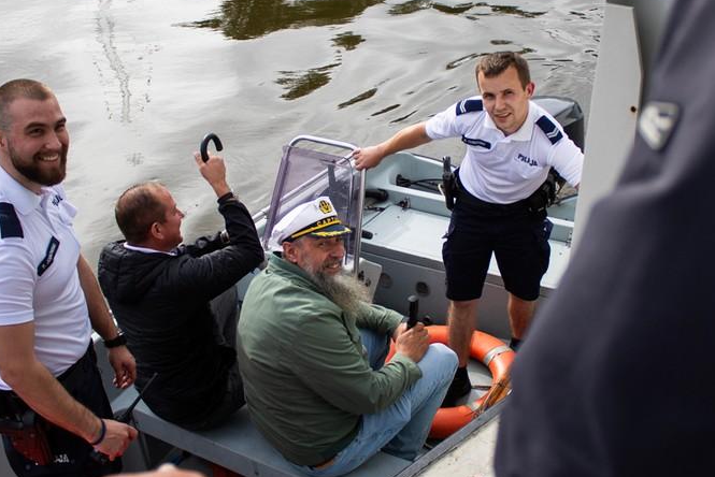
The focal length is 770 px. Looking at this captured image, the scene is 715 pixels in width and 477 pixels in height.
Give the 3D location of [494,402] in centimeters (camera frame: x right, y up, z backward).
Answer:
(61, -73, -346)

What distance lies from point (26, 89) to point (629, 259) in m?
2.68

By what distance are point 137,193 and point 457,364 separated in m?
1.59

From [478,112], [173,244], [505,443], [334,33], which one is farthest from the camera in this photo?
[334,33]

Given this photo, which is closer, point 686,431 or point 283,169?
point 686,431

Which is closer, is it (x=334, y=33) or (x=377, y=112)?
(x=377, y=112)

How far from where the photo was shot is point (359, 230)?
4.05 meters

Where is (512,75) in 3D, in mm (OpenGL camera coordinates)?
(718, 755, -3531)

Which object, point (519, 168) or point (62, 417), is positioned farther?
point (519, 168)

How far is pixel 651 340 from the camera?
19.7 inches

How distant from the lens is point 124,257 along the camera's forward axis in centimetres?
301

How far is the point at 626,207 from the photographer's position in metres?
0.51

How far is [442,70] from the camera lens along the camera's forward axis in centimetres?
1303

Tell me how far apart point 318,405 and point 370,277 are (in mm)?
1390

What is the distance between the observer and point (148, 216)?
2982mm

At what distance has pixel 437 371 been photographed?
132 inches

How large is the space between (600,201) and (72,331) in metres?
2.67

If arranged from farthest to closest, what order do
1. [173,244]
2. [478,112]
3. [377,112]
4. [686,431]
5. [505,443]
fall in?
1. [377,112]
2. [478,112]
3. [173,244]
4. [505,443]
5. [686,431]

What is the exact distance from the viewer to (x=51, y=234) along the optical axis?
8.97ft

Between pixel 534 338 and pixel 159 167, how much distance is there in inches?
391

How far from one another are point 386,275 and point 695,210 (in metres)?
4.18

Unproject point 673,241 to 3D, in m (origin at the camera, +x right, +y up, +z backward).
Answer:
(0.20, 0.00, -0.48)

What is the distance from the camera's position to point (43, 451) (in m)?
2.83
